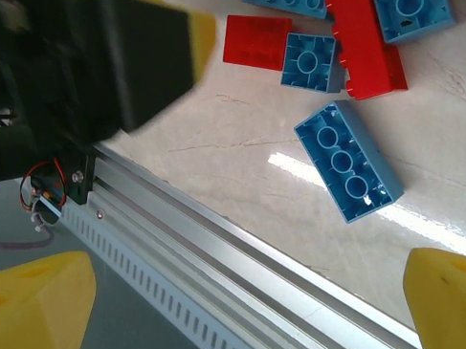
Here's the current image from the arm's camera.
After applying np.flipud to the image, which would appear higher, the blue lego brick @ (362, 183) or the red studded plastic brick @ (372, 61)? the blue lego brick
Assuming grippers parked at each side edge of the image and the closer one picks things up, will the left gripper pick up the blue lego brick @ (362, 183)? no
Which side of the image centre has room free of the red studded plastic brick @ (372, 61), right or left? left
